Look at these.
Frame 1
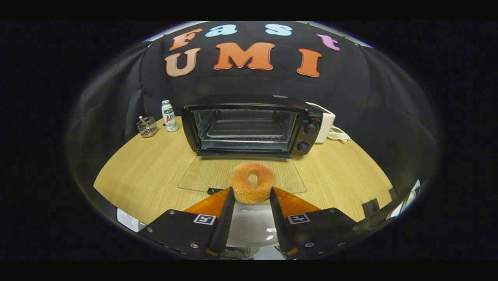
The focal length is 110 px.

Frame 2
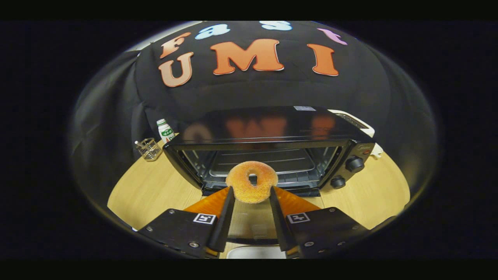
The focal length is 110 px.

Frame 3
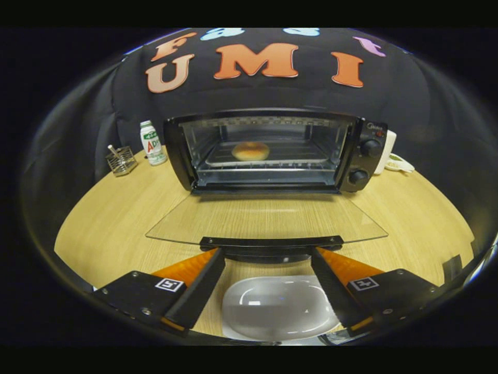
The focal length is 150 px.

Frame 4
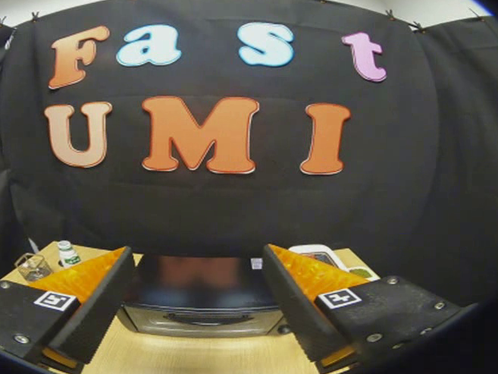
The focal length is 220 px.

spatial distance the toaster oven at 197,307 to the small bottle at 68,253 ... 39.3 centimeters
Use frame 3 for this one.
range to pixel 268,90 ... 60.0 centimeters
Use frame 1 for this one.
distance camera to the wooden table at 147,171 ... 29.2 centimeters
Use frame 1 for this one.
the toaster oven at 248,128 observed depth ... 35.8 centimeters
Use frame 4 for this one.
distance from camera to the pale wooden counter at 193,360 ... 34.9 centimeters
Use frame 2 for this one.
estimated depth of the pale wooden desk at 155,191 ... 31.0 centimeters
